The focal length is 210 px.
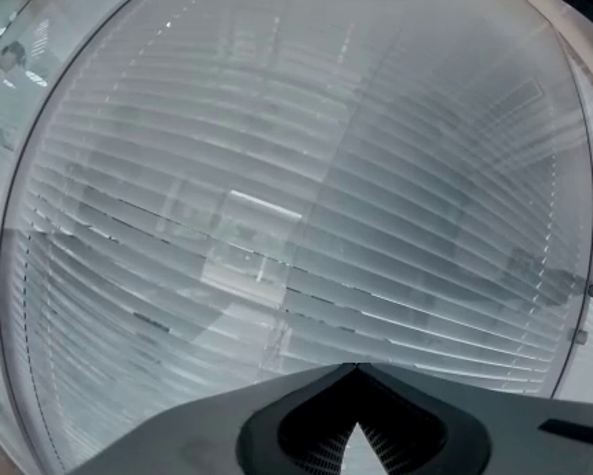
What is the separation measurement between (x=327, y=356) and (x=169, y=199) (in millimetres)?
226

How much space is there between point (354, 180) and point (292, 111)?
0.327 feet

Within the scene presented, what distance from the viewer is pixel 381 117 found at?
208 mm

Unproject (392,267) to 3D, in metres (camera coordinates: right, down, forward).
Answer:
(0.097, 0.030, 0.193)

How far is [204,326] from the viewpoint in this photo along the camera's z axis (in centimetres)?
19.3

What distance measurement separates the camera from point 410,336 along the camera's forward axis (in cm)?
18.5

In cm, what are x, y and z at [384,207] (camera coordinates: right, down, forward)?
(8.8, -3.3, 19.9)

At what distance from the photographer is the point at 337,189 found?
0.202m

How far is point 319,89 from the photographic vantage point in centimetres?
21.3

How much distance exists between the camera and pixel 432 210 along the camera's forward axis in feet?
0.644

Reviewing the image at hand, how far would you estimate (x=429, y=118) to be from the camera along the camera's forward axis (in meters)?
0.206

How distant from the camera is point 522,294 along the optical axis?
0.178 metres

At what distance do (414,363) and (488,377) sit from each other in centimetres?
14.6

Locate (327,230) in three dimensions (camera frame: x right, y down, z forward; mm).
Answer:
(30, -7, 199)

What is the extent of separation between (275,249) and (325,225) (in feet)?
0.172

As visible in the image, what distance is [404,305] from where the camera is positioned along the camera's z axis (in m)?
0.189

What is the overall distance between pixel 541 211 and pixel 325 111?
362mm

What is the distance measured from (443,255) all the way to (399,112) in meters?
0.176
